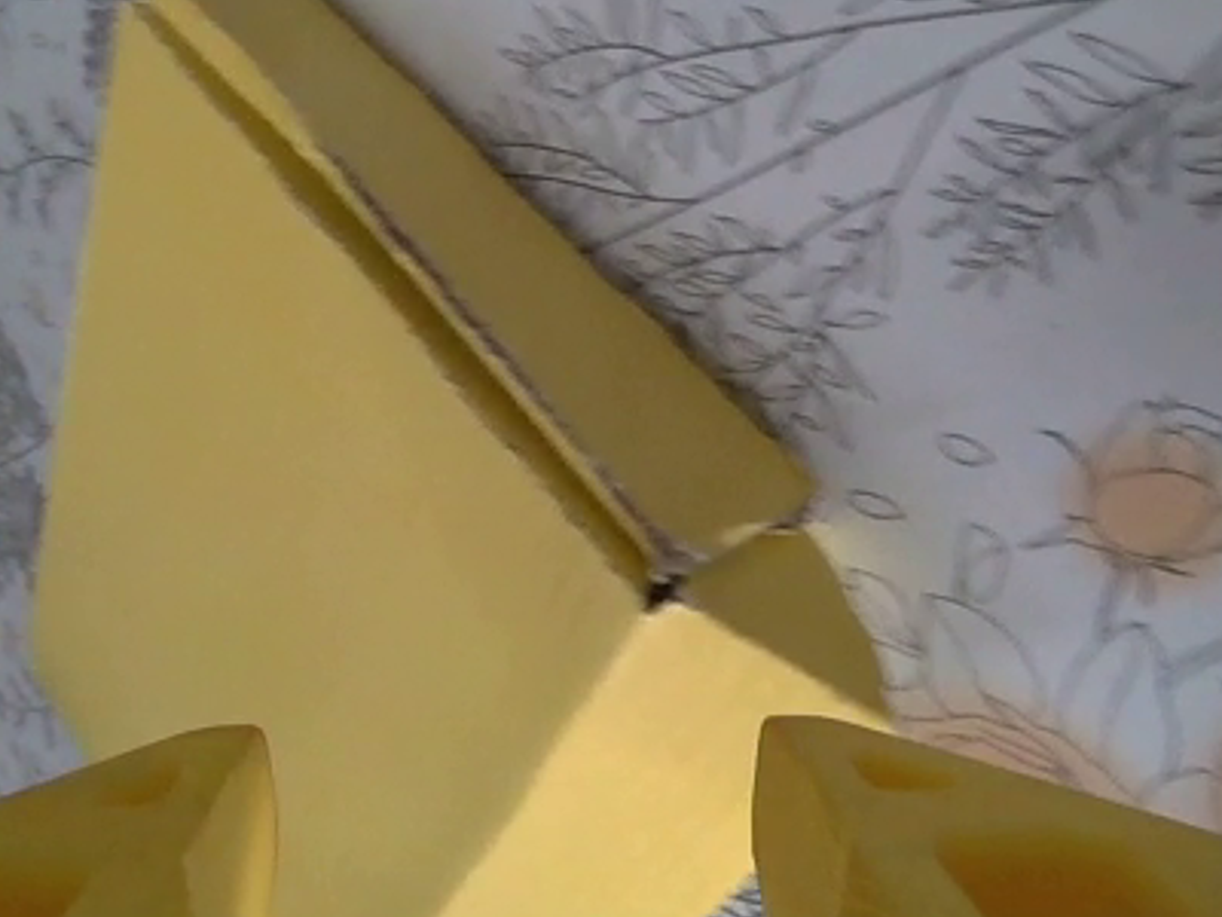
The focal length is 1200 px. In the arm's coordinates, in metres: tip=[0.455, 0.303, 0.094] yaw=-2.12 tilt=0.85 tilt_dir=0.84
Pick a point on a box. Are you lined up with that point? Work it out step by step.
Box: pixel (307, 573)
Spot straight below the gripper: (984, 493)
Error right in the picture ≈ -0.090 m
Error up in the picture ≈ -0.031 m
Picture right, in the arm's axes = (cos(yaw), sin(yaw)) = (cos(-2.12), sin(-2.12)) = (-0.522, -0.853)
Picture up, in the arm's axes = (-sin(yaw), cos(yaw)) = (0.853, -0.522)
Move = error right * picture right + error up * picture up = -0.090 * (-0.522, -0.853) + (-0.031) * (0.853, -0.522) = (0.021, 0.093) m
Goal = tip + move = (0.455, 0.303) + (0.021, 0.093) = (0.476, 0.396) m
Length of the move = sqrt(0.021^2 + 0.093^2) = 0.095 m
Lined up (within 0.02 m)? 0.095 >= 0.02, so no
